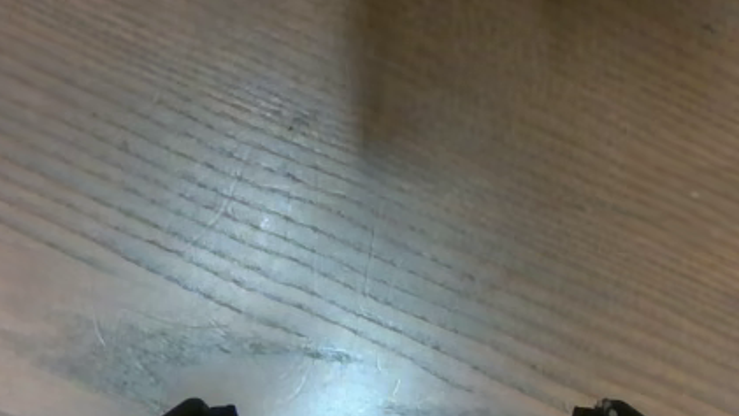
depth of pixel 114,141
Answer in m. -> About 0.186 m.
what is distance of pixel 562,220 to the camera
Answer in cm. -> About 19.0 cm.
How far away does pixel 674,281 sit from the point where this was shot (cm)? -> About 19.6 cm.
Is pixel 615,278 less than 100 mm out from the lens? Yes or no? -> No.
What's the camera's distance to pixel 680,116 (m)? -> About 0.180 m.
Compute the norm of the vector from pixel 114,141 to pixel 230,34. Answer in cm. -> About 5.1 cm.
